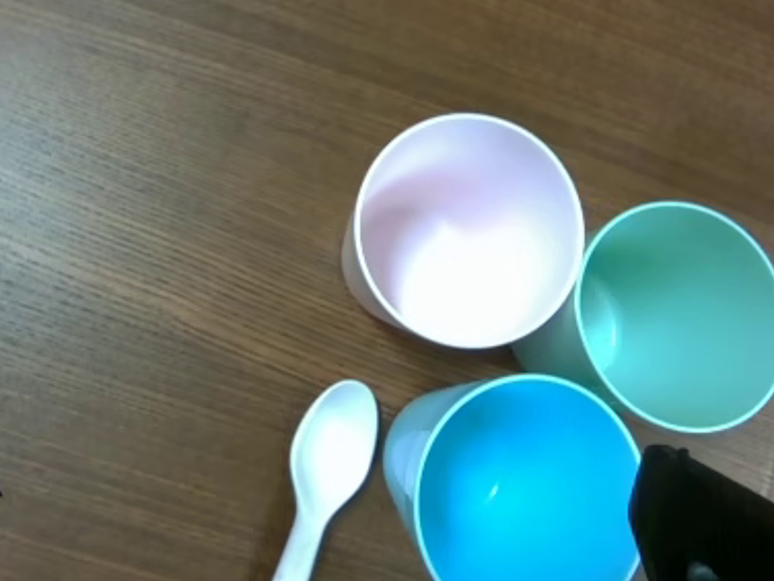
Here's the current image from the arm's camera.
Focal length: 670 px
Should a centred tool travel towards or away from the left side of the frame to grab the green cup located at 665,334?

away from

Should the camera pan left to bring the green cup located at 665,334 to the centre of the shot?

no

